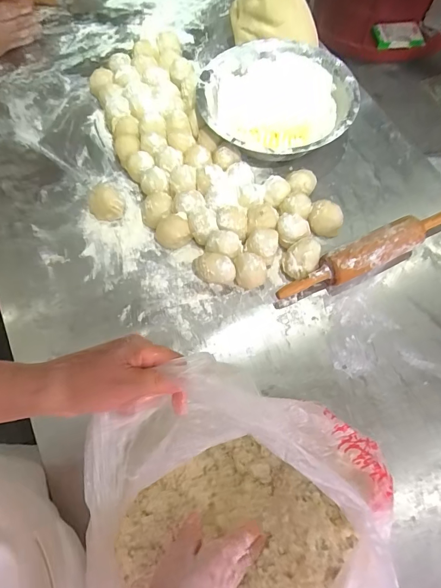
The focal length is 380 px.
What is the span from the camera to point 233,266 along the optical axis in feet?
1.905

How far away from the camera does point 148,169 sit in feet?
2.144

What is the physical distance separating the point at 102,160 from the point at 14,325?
0.350 metres

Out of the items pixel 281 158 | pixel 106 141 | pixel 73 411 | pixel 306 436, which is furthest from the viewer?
pixel 106 141

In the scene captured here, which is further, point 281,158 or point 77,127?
point 77,127

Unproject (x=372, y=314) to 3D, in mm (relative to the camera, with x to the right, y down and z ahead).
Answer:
(239, 32, 593)

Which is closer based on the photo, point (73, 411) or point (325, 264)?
point (73, 411)

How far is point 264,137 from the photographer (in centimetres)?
71.5

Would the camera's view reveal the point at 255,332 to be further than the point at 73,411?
Yes

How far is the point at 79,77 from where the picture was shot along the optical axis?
813 mm

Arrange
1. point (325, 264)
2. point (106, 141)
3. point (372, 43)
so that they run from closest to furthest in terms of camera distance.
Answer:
point (325, 264), point (106, 141), point (372, 43)

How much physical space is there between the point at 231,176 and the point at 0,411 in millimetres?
498

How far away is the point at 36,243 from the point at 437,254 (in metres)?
0.689

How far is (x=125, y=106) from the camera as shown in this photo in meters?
0.728

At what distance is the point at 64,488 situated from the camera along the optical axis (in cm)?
49.7

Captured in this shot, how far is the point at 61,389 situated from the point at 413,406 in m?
0.476

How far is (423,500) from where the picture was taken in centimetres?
49.4

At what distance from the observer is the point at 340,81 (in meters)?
0.695

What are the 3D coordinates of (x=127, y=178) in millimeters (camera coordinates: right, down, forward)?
(-173, -215, 703)

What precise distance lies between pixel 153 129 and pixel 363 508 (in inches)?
26.71

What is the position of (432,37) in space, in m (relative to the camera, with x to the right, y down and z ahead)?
(1.080, -1.310, 1.922)

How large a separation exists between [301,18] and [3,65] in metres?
0.659

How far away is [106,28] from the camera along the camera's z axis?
882 mm
